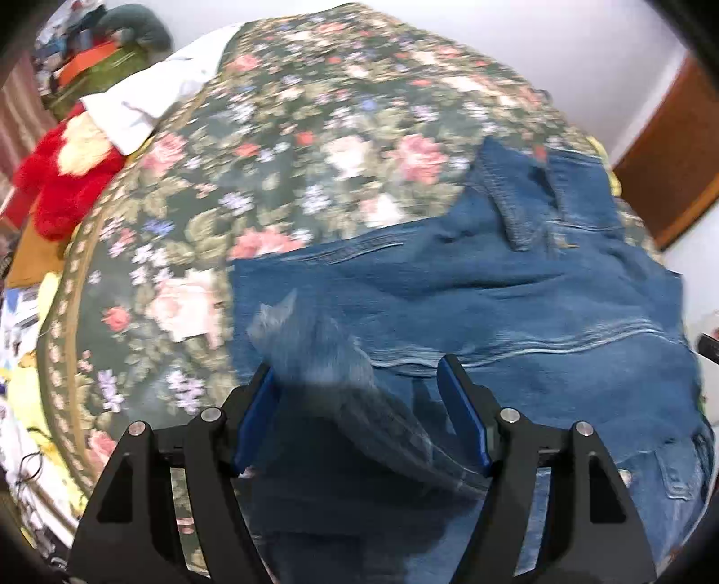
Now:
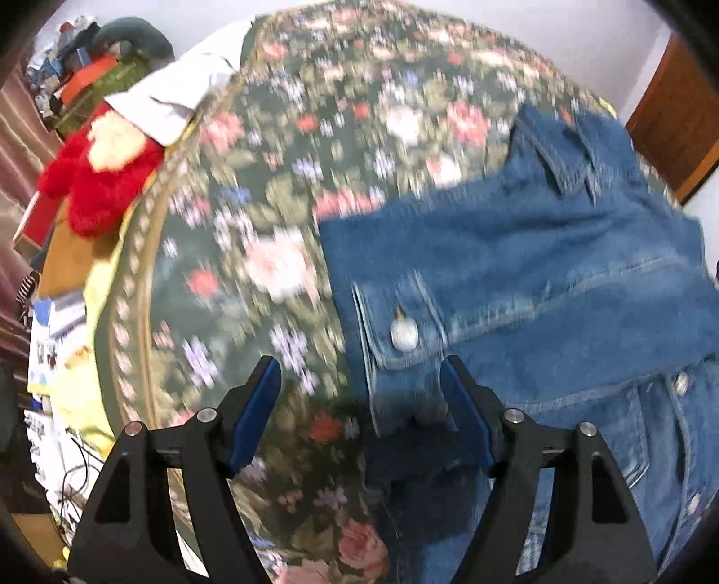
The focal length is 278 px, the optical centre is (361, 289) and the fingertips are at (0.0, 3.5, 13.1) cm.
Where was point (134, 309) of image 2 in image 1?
[64, 328]
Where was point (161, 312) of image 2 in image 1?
[83, 338]
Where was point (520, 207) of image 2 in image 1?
[456, 260]
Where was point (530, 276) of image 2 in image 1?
[452, 341]
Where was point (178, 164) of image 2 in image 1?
[120, 185]
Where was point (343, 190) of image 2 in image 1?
[265, 230]
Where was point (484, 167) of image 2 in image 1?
[427, 209]
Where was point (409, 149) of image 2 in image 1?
[346, 185]
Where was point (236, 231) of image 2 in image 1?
[151, 267]
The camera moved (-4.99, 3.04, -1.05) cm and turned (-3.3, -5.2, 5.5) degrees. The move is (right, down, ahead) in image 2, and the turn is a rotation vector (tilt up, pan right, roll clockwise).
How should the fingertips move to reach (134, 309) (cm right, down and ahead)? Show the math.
Same point in image 1: (64, 328)
Lens distortion: too large to triangulate
Estimated depth ≈ 14.1 cm
Right of the camera ≈ -15.4 cm
Down from the camera ≈ 1.4 cm
From the fingertips = (right, down, depth) - fingertips = (-15.4, 1.4, 14.1) - (0.0, 3.5, 13.1) = (-15.4, -2.1, 1.0) cm
Between the fingers? no
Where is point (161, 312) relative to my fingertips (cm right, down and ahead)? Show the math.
Same point in image 1: (83, 338)
Lens distortion: too large to triangulate
Estimated depth ≈ 14.6 cm
Right of the camera ≈ -13.1 cm
Down from the camera ≈ 1.5 cm
From the fingertips = (right, down, depth) - fingertips = (-13.1, 1.5, 14.6) - (0.0, 3.5, 13.1) = (-13.1, -2.0, 1.5) cm
Between the fingers? no
